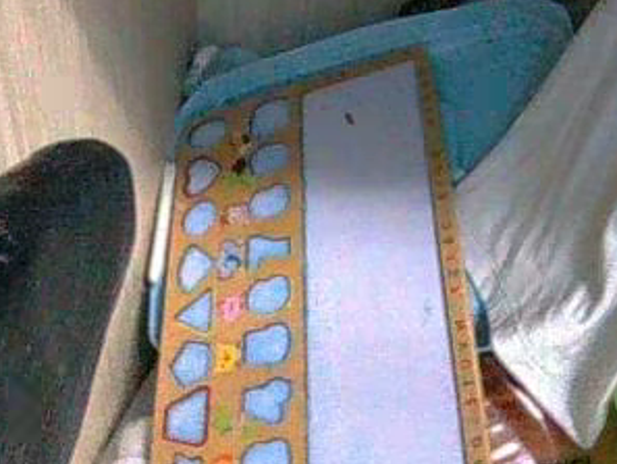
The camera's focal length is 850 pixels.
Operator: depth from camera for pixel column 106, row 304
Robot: 96 millimetres
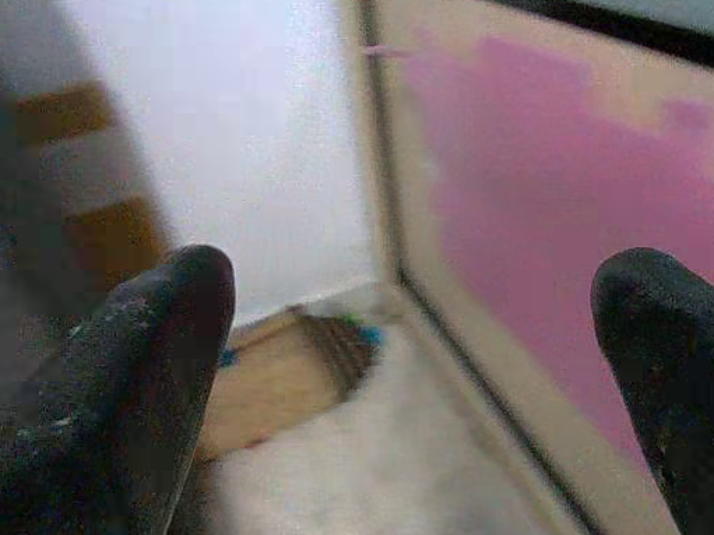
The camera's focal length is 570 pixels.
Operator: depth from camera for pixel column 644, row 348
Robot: 80 millimetres
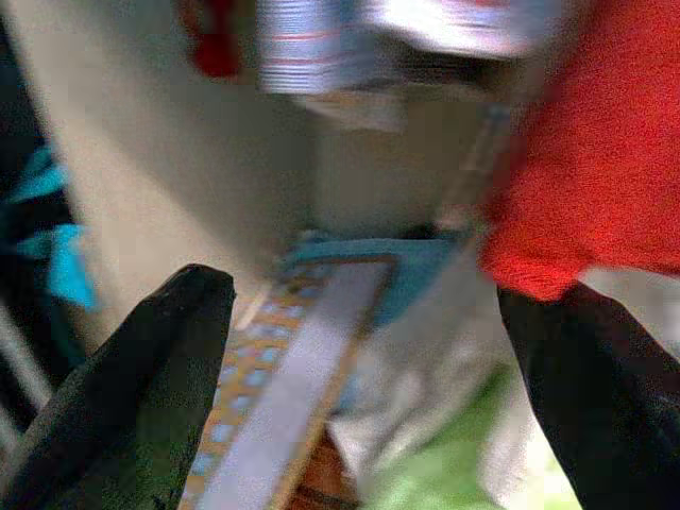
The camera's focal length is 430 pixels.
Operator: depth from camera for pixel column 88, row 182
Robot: 382 millimetres
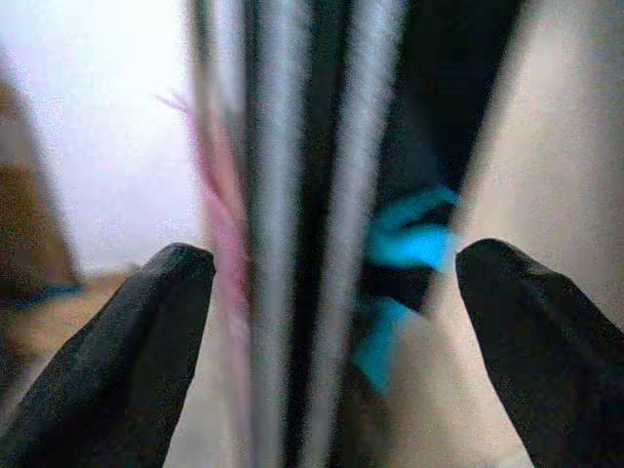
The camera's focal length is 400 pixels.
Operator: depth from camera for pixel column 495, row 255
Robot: 86 millimetres
